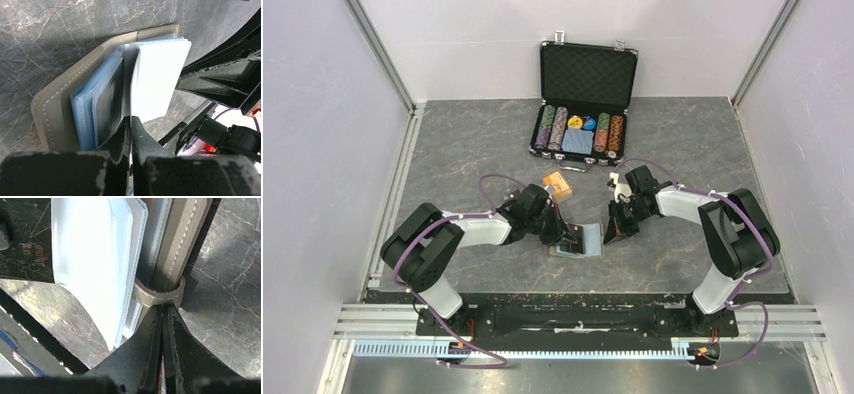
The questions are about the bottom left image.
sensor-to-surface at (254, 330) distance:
5.1 inches
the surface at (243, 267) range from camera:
4.5 inches
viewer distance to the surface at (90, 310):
7.3 inches
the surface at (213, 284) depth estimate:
5.1 inches
